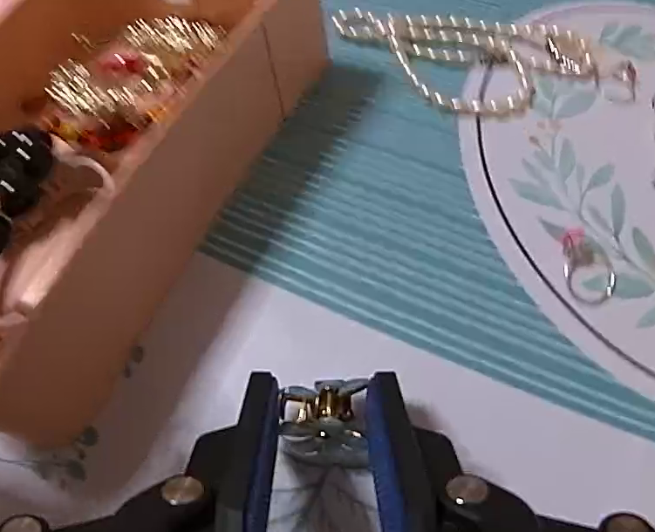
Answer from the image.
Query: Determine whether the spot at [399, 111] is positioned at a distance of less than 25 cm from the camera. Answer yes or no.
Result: yes
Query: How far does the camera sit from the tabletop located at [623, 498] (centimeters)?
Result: 11.5 cm
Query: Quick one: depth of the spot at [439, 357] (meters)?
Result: 0.141 m
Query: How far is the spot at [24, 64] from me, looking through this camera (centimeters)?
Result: 19.8 cm
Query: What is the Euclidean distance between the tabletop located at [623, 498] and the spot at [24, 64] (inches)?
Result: 10.8 in
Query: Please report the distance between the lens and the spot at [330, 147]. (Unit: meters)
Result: 0.180 m
